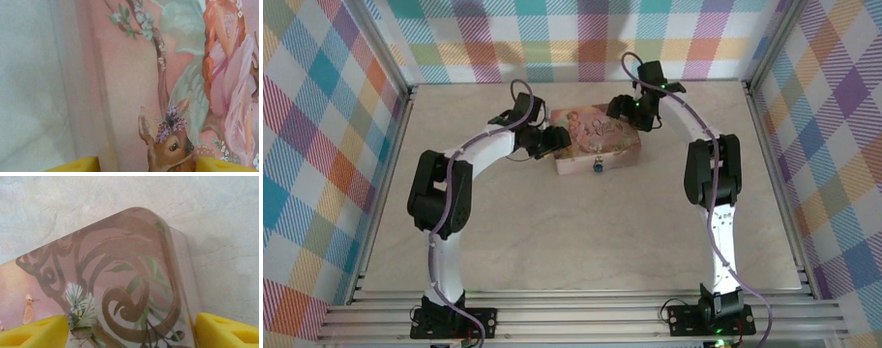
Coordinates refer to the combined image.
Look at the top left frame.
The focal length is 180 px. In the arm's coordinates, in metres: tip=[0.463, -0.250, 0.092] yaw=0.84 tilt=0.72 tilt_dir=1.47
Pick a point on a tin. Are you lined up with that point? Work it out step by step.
Tin: at (187, 77)
Spot straight below the gripper: (148, 165)
Gap right in the picture: about 0.013 m
Gap up in the picture: about 0.044 m
Picture right, in the arm's axes = (cos(yaw), sin(yaw)) = (cos(0.84), sin(0.84)) = (0.667, 0.745)
Picture up, in the arm's axes = (-sin(yaw), cos(yaw)) = (-0.745, 0.667)
Move = gap right * picture right + gap up * picture up = 0.013 * (0.667, 0.745) + 0.044 * (-0.745, 0.667) = (-0.024, 0.039) m
New position = tip + move = (0.463, -0.250) + (-0.024, 0.039) = (0.439, -0.211) m
Length of the move = sqrt((-0.024)^2 + 0.039^2) = 0.046 m
Lined up (within 0.02 m)? 0.046 >= 0.02, so no
